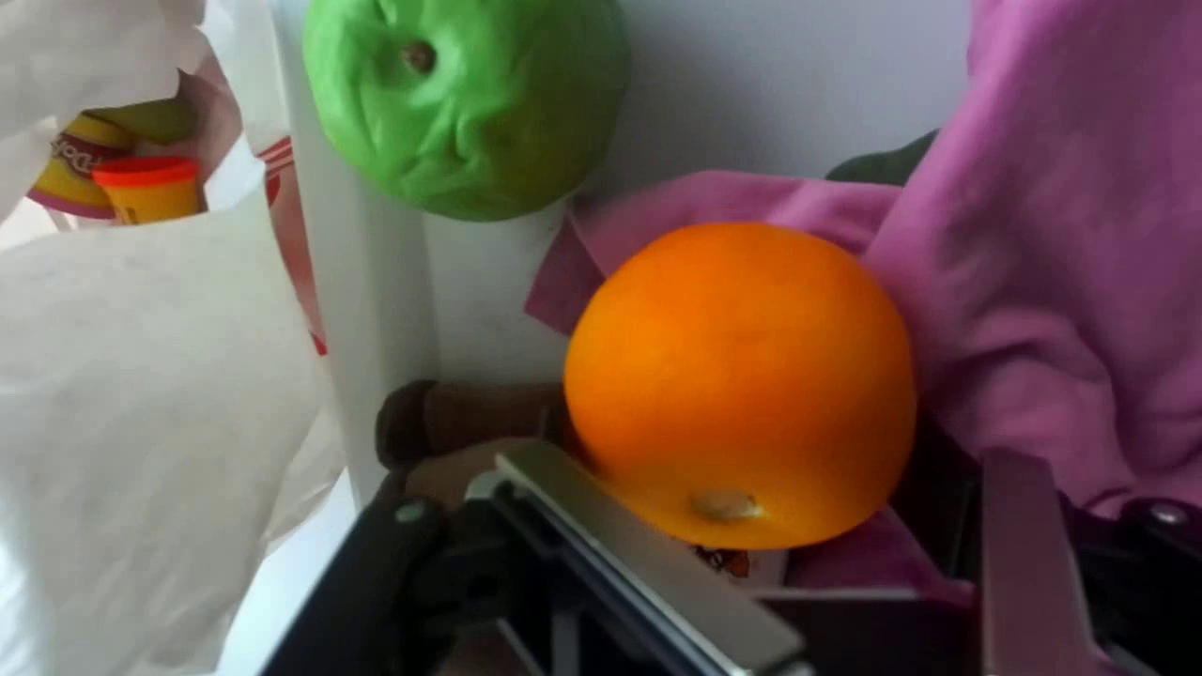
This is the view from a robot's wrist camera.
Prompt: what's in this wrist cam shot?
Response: A gripper is over a white container holding an orange, a green apple-like item, pink cloth and some other things, with white paper and Play-Doh tubs off to the left.

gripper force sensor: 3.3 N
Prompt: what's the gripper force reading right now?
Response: The gripper force reads 3.3 N.

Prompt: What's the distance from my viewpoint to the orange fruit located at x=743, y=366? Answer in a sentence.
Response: In this image, the depth of the orange fruit located at x=743, y=366 is roughly 4.7 inches.

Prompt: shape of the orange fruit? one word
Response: Round

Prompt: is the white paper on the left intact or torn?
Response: It's torn, with a hole showing what's behind it.

